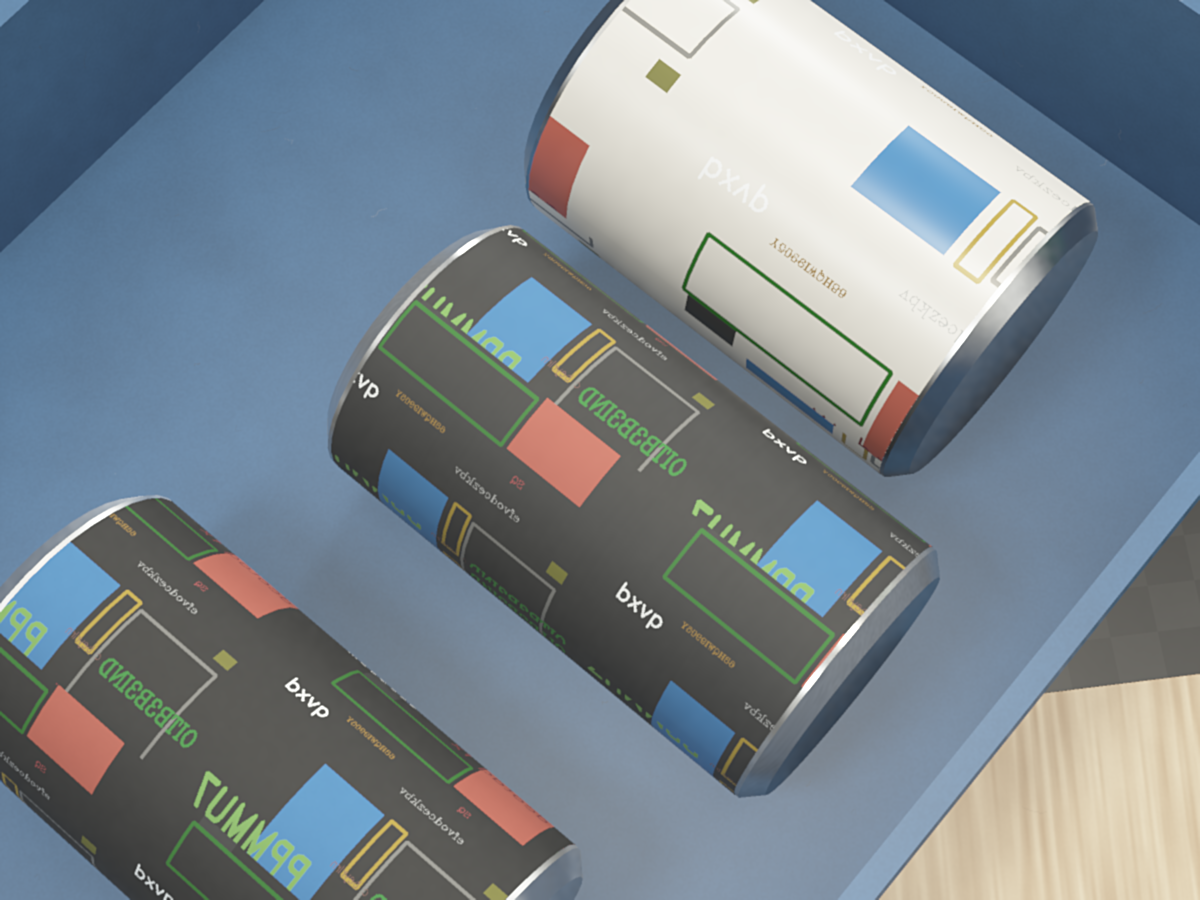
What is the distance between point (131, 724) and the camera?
1.419ft

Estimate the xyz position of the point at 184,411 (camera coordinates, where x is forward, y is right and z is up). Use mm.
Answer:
(525, -97, 9)

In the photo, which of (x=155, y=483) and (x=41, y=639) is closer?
(x=41, y=639)

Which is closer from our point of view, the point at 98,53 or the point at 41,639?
the point at 41,639

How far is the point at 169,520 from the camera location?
0.461 m

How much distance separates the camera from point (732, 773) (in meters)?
0.454

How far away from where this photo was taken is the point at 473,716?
1.639ft

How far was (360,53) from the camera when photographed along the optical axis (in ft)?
1.833

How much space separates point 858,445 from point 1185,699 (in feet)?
0.319

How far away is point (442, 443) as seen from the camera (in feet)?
1.510

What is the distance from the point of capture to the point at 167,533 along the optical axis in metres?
0.456

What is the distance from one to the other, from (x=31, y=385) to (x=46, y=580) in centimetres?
9.8

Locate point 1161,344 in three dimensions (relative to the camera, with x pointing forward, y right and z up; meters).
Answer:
(0.532, 0.133, 0.025)

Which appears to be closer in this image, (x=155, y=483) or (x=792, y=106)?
(x=792, y=106)

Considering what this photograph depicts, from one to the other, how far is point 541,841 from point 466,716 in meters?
0.067

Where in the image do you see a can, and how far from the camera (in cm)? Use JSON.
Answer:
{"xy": [627, 505], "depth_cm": 44.9}

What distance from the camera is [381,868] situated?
0.422 meters

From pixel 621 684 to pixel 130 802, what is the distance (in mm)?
101
